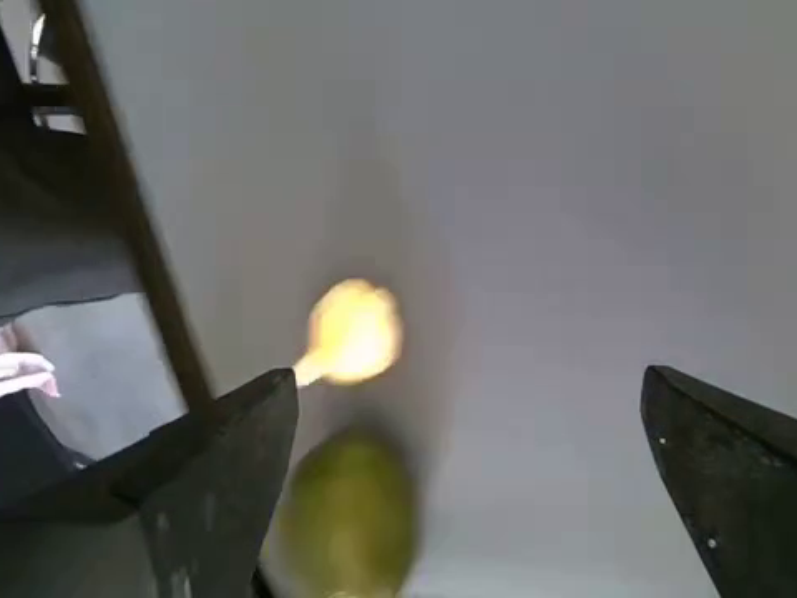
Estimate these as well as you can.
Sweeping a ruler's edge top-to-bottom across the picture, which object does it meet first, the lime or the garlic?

the garlic

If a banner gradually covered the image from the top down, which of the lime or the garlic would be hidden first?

the garlic

